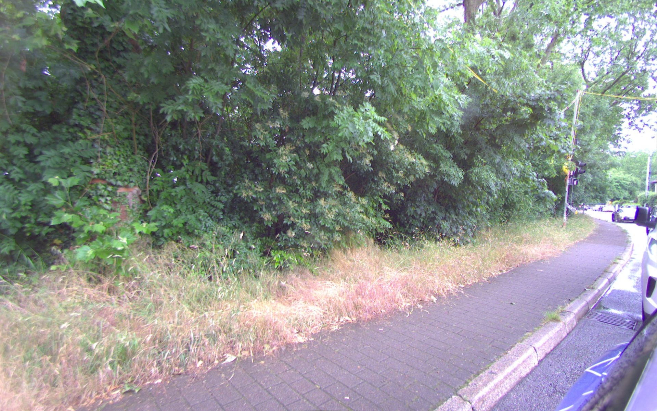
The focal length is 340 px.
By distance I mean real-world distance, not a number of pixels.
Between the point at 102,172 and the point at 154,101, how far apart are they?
3.15 ft

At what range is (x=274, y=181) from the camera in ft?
16.6

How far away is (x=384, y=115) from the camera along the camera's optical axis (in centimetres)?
349

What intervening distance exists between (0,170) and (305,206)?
3.29m

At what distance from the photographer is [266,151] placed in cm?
472

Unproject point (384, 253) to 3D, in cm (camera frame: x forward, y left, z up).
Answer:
(679, -120, -100)

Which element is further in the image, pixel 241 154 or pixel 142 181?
pixel 241 154

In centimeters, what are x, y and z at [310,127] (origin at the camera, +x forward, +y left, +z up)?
(453, 18, 94)

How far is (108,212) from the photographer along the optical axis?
3602mm

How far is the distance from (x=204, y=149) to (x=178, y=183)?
0.55m

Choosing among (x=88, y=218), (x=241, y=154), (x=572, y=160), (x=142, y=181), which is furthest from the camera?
(x=572, y=160)

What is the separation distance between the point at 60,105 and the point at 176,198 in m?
1.54

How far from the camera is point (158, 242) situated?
165 inches

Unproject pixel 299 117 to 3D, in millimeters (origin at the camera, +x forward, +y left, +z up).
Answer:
(4734, 336, 1119)

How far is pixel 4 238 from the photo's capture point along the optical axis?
3.35m

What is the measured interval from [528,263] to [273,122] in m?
6.39

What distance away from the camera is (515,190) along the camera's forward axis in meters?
11.5

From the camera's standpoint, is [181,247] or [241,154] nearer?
[181,247]

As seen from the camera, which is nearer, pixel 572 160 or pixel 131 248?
pixel 131 248

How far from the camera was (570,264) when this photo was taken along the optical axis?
761 cm

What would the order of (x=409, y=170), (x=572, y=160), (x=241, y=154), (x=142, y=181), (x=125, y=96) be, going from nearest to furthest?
(x=125, y=96)
(x=142, y=181)
(x=241, y=154)
(x=409, y=170)
(x=572, y=160)

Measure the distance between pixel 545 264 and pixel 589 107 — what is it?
1157 cm

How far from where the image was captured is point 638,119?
78.3ft
